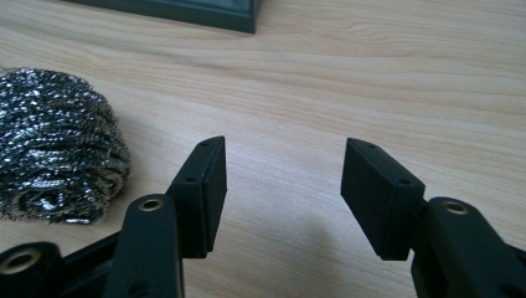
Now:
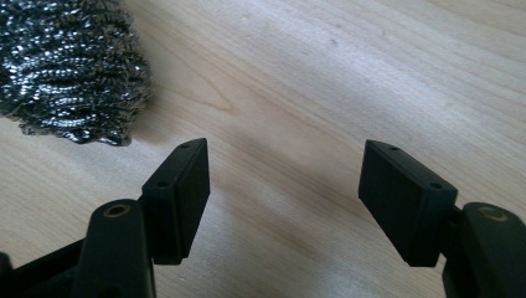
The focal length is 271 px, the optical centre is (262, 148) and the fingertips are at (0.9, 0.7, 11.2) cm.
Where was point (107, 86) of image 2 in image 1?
[90, 154]
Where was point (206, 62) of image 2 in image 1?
[179, 154]
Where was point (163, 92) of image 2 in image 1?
[138, 183]
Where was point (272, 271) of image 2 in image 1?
out of view
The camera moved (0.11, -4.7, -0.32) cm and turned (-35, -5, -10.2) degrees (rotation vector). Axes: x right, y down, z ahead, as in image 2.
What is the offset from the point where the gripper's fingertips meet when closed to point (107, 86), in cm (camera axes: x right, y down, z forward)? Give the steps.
In image 1: (90, 154)
Lens distortion: small
Corrected for the turn = (90, 154) rotated by (35, 5, 10.2) degrees = (105, -65)
Shift in y = -65 - 86 = -151 px
Pixels from centre = -65 - 148 = -213 px
Depth = (focal length · move down - pixels from centre · move ahead) / shift = (271 · (-4.7) - (-213) · (-0.32)) / (-151) = (-1273.7 - 68.16) / (-151) = -1341.86 / (-151) = 8.9 cm
Right of the camera = (x - centre x) · depth / focal length = (107 - 262) · 8.9 / 271 = -5.1 cm
Down from the camera = (y - centre y) · depth / focal length = (86 - 148) · 8.9 / 271 = -2.0 cm
From the fingertips = (right, down, depth) - fingertips = (-5.1, -2.0, 8.9) - (0.9, 0.7, 11.2) = (-6.0, -2.7, -2.3) cm
If I closed now, would that point be between the fingertips? no
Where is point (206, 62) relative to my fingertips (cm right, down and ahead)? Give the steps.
In image 1: (179, 154)
Lens distortion: small
Corrected for the turn = (179, 154) rotated by (35, 5, 10.2) degrees = (207, -47)
Shift in y = -47 - 62 = -109 px
Pixels from centre = -47 - 148 = -195 px
Depth = (focal length · move down - pixels from centre · move ahead) / shift = (271 · (-4.7) - (-195) · (-0.32)) / (-109) = (-1273.7 - 62.4) / (-109) = -1336.1 / (-109) = 12.3 cm
Right of the camera = (x - centre x) · depth / focal length = (206 - 262) · 12.3 / 271 = -2.5 cm
Down from the camera = (y - centre y) · depth / focal length = (62 - 148) · 12.3 / 271 = -3.9 cm
From the fingertips = (right, down, depth) - fingertips = (-2.5, -3.9, 12.3) - (0.9, 0.7, 11.2) = (-3.4, -4.6, 1.1) cm
If I closed now, would that point be between the fingertips? no
